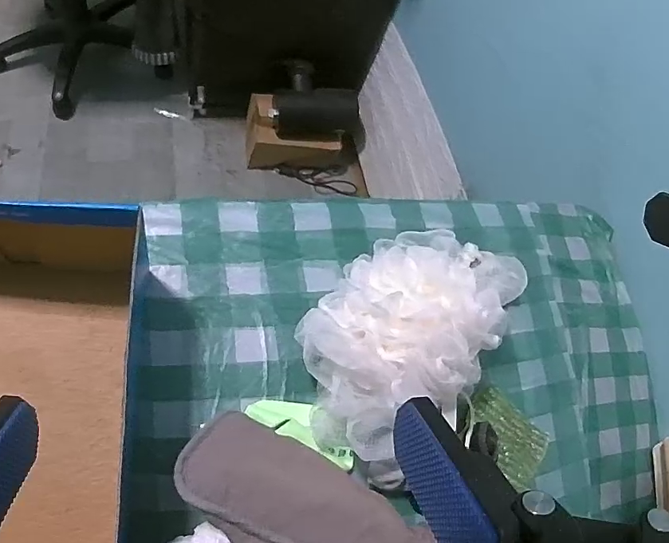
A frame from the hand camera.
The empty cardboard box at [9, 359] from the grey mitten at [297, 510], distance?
About 0.259 meters, straight-line.
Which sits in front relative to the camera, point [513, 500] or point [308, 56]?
It looks like point [513, 500] is nearer.
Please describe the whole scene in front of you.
I'm looking down at a table with a checked cloth, where a fluffy mesh puff sits among a padded fabric item and a few other small things. An open cardboard box is on the left, and my gripper's fingers show near the bottom. Beyond the table I can see the floor, the base of a wheeled chair and a plain wall.
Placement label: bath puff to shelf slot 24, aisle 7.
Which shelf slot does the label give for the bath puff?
Shelf slot 24
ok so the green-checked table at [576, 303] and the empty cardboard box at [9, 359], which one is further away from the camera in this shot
The green-checked table is the farther one.
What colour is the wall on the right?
The wall is light blue.
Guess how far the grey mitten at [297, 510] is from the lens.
Close to 0.301 meters.
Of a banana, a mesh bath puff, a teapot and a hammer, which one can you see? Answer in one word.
Puff
